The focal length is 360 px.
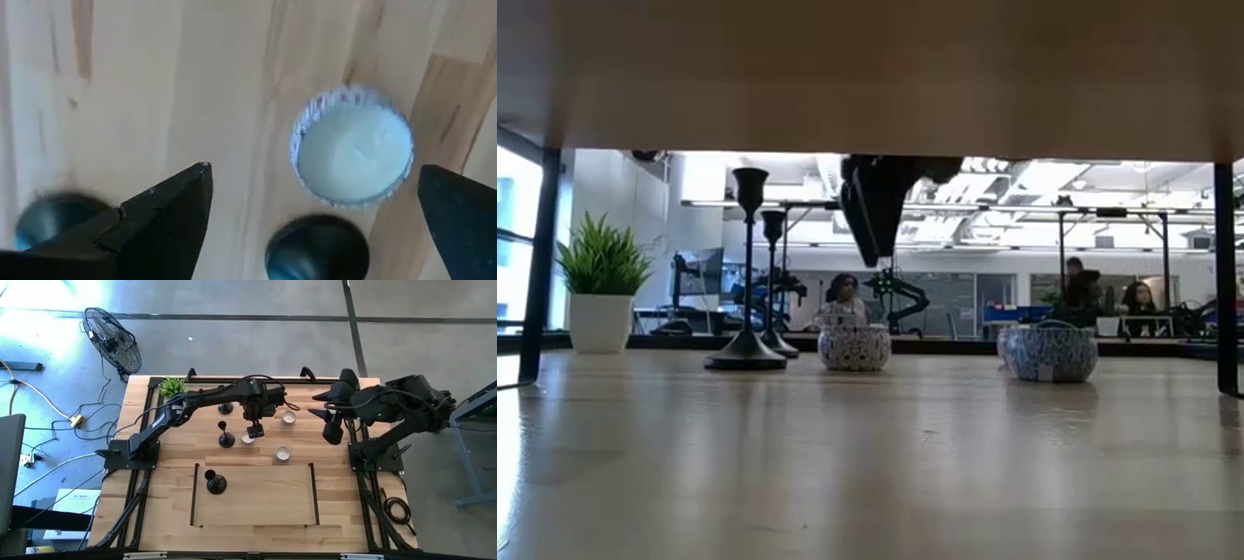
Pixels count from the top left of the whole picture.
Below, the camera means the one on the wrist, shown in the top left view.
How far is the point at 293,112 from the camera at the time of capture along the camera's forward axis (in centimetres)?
20.1

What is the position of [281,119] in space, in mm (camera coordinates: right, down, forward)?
(19, -12, 203)

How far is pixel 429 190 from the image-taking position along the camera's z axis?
0.096 meters

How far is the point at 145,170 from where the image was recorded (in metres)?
0.224

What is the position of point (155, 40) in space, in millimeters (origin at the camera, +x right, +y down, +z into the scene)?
(-49, -53, 193)

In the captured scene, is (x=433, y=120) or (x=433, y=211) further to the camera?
(x=433, y=120)

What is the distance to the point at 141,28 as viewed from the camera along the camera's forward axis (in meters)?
0.192

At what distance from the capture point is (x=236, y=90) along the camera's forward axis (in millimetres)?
200

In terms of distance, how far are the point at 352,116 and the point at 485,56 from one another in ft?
0.285

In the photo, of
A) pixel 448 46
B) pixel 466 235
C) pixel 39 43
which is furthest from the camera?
pixel 39 43

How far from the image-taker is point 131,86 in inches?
8.05

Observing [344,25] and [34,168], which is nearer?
[344,25]

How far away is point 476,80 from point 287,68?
0.106m

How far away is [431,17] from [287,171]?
0.118 meters

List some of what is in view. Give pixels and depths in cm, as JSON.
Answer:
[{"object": "small white candle cup", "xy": [353, 148], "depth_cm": 17.6}]

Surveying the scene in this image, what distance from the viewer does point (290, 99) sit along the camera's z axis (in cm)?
19.8

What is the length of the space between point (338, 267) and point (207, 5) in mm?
172

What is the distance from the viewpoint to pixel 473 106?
0.189 m
